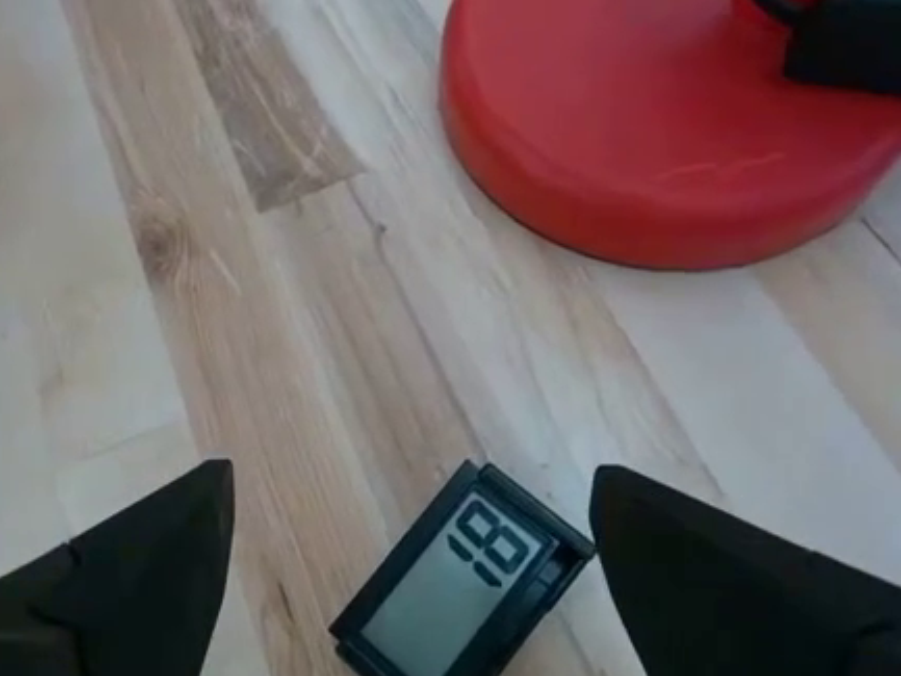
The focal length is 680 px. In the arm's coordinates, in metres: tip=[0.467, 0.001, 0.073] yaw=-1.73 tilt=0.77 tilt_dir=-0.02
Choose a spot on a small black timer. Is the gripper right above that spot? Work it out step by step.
Small black timer: pixel (465, 598)
Going straight down, the gripper lands at: (430, 556)
Offset right in the picture ≈ 0.008 m
Offset up in the picture ≈ -0.010 m
Picture right, in the arm's axes = (cos(yaw), sin(yaw)) = (cos(-1.73), sin(-1.73)) = (-0.159, -0.987)
Picture up, in the arm's axes = (-sin(yaw), cos(yaw)) = (0.987, -0.159)
Move = offset right · picture right + offset up · picture up = 0.008 · (-0.159, -0.987) + (-0.010) · (0.987, -0.159) = (-0.011, -0.006) m
Goal = tip + move = (0.467, 0.001) + (-0.011, -0.006) = (0.456, -0.005) m
Distance to move = √((-0.011)² + (-0.006)²) = 0.013 m
Lined up (within 0.02 m)? 0.013 < 0.02, so yes
